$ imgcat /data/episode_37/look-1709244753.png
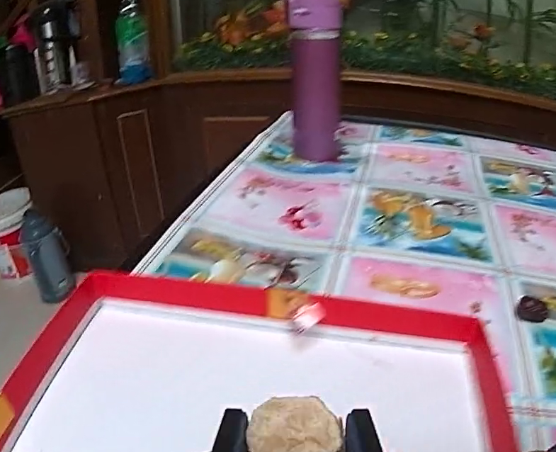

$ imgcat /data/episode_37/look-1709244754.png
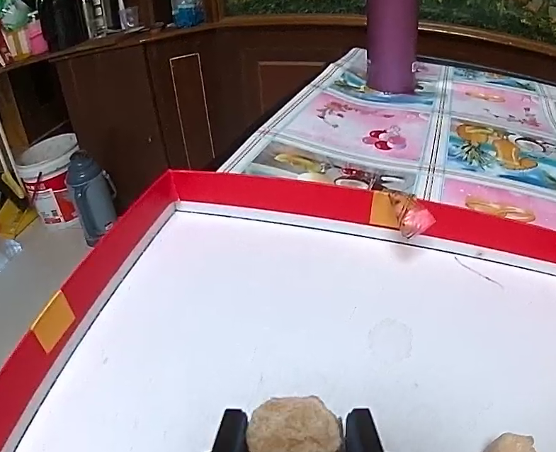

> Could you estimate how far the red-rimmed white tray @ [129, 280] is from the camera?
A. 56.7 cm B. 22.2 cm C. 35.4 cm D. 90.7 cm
B.
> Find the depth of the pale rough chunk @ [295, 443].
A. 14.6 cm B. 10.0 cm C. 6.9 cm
B.
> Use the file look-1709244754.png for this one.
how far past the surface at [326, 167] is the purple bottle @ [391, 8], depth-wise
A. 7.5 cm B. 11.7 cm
B.
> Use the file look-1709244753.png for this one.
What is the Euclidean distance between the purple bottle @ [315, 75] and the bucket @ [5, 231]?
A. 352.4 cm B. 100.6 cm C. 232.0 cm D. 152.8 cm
D.
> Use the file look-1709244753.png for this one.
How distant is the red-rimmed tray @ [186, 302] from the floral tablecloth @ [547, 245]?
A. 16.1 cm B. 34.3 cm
B.
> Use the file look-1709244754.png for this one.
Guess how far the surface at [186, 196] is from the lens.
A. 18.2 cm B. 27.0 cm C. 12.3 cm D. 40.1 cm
B.
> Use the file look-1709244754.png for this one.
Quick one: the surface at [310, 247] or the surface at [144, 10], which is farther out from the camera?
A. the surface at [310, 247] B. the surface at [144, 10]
B.
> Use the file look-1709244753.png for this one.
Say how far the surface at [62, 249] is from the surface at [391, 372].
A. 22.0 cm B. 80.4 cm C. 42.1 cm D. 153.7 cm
D.
